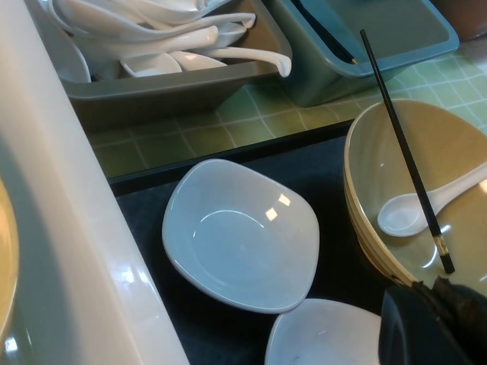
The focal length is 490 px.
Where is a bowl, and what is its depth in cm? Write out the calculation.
Pixel: (241, 234)
Edges: (169, 202), (314, 274)
Apparent span = √((314 − 169)² + (274 − 202)²) = 162 px
Real span ≈ 12.9 cm
Distance = focal length × real span / apparent span = 490 × 12.9 / 162 = 39.0 cm
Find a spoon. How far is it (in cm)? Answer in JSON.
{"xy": [401, 216], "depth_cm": 48.6}
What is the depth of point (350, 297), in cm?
42.9
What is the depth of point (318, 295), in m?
0.418
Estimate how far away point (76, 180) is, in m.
0.240
